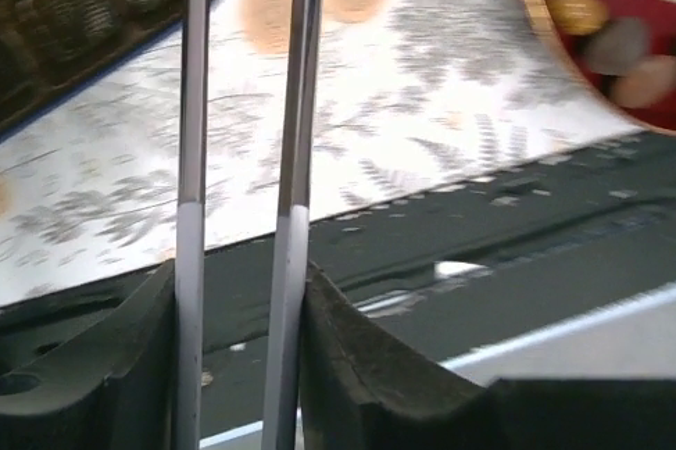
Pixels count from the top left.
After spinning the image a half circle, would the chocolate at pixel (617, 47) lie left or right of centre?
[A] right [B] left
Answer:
[B]
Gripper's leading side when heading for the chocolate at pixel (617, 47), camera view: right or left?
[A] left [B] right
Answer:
[B]
